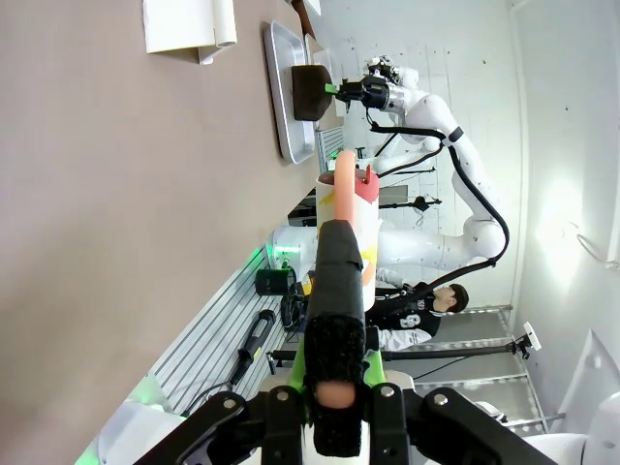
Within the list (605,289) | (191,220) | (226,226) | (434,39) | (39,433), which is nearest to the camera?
(39,433)

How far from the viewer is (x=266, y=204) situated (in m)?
0.712

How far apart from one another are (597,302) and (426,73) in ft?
9.437

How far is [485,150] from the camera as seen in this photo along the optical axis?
3561 millimetres

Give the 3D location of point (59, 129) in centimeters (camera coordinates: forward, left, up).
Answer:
(23.4, 21.3, 9.2)

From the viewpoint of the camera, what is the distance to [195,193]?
45.3 centimetres

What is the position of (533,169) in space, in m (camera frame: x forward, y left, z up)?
(3.294, -2.473, 0.761)

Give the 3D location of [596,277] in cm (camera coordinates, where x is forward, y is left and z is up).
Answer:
(212.5, -228.7, -31.8)

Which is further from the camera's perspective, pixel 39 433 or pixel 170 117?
pixel 170 117

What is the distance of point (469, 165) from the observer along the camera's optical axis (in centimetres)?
88.9

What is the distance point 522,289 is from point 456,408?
14.882 feet

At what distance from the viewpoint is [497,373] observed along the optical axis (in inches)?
127.95

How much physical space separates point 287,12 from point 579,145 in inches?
105.49

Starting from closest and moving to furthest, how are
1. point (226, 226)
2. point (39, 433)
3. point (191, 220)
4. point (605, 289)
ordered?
point (39, 433) < point (191, 220) < point (226, 226) < point (605, 289)

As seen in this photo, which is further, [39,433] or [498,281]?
[498,281]

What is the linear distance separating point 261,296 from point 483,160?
3.509m

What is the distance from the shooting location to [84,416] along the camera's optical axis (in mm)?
237

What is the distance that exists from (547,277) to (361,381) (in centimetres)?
385.7

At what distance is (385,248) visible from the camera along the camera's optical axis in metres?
1.033

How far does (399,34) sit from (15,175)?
404.5cm

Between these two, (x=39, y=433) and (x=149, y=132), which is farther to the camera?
(x=149, y=132)

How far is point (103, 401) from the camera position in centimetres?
26.4

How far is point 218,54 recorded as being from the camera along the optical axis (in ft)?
1.678
